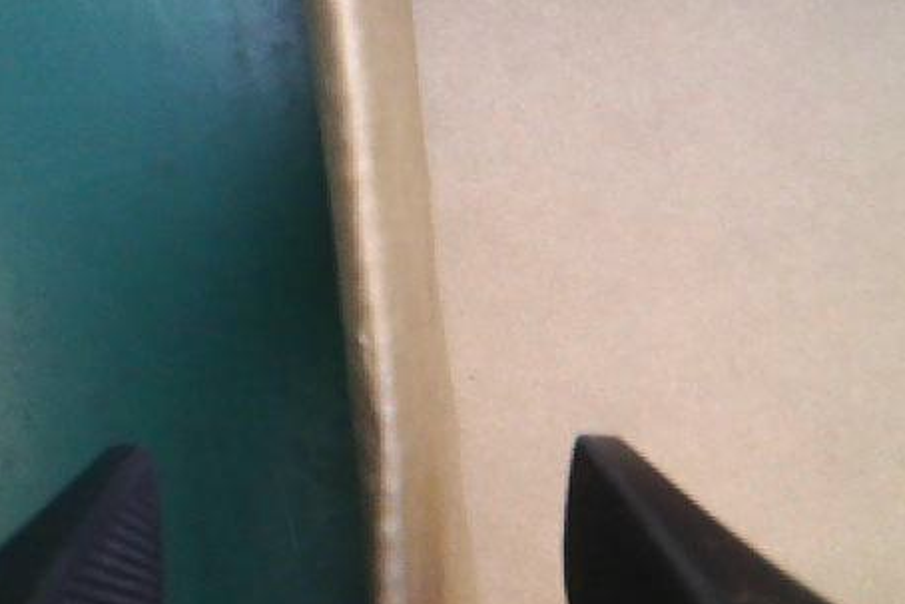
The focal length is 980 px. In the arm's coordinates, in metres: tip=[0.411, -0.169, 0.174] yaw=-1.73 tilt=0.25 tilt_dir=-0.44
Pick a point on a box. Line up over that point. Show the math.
Box: pixel (664, 104)
Where the gripper would land: (369, 512)
Gap right in the image ≈ 0.071 m
Gap up in the image ≈ 0.050 m
Image right, in the arm's axes = (cos(yaw), sin(yaw)) = (cos(-1.73), sin(-1.73)) = (-0.159, -0.987)
Image up, in the arm's axes = (-sin(yaw), cos(yaw)) = (0.987, -0.159)
Move = gap right × image right + gap up × image up = 0.071 × (-0.159, -0.987) + 0.050 × (0.987, -0.159) = (0.038, -0.078) m
Goal = tip + move = (0.411, -0.169) + (0.038, -0.078) = (0.449, -0.247) m
Length of the move = √(0.038² + (-0.078)²) = 0.087 m
Lined up before moving (within 0.02 m)? 0.087 ≥ 0.02, so no
